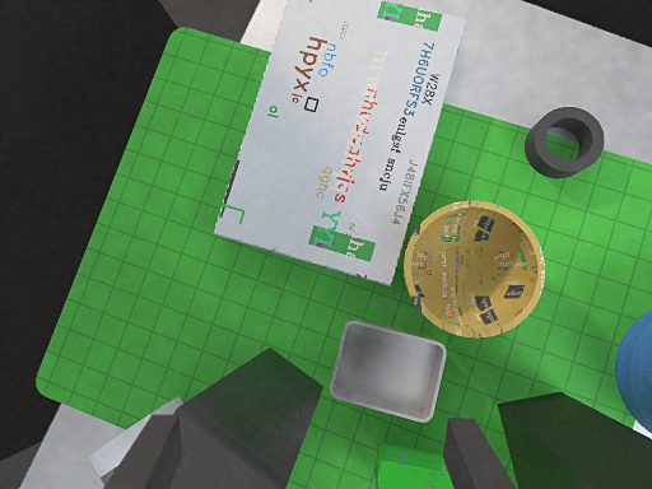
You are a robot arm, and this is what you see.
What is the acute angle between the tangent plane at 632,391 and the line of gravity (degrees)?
2

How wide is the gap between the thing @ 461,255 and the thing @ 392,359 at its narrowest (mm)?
11

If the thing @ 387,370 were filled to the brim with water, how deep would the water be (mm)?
25

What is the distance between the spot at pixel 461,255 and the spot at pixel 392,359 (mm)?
93

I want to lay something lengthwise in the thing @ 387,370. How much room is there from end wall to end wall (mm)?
67

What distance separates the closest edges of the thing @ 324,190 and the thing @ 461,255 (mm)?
4

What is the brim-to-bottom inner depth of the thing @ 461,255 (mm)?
43

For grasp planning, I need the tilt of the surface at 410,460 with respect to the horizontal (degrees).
89

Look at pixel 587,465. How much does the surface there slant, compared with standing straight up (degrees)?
0

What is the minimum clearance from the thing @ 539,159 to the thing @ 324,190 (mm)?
69

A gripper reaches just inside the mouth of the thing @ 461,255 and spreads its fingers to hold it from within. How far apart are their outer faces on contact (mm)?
80

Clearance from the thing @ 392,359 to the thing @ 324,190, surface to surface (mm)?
29

